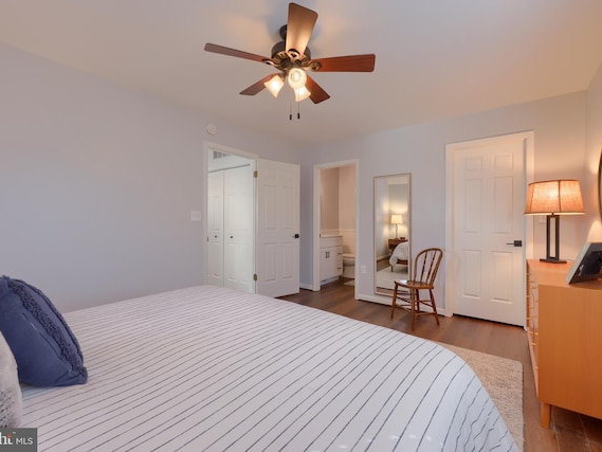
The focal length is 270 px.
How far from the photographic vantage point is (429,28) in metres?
1.74

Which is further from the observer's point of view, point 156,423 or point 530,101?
point 530,101

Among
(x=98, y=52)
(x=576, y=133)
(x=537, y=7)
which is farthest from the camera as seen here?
(x=576, y=133)

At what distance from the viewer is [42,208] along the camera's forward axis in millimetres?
2147

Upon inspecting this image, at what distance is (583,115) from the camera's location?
8.23 feet

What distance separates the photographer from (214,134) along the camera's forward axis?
10.7 feet

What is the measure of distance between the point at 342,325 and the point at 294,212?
305 cm

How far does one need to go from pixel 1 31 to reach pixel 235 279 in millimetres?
3264

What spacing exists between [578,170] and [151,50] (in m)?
3.80

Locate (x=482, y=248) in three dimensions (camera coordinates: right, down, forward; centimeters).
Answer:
(207, 25, 310)

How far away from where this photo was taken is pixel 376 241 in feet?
12.3

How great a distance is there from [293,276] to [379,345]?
3.22m

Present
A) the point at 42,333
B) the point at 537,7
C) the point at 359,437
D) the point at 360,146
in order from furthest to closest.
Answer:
1. the point at 360,146
2. the point at 537,7
3. the point at 42,333
4. the point at 359,437

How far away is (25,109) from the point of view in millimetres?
2075

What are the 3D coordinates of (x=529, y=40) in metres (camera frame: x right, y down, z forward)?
(1.55, -1.25, 1.84)

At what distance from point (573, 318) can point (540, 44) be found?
181 centimetres

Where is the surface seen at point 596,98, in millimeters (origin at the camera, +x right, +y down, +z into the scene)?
(2393, -1029, 2206)

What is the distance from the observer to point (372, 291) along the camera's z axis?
382 cm

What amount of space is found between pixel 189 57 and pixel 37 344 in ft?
6.84

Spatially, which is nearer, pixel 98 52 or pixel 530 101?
pixel 98 52

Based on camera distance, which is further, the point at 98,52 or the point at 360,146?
the point at 360,146

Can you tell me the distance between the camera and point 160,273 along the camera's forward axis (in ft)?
9.25

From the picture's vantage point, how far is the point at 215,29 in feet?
5.86
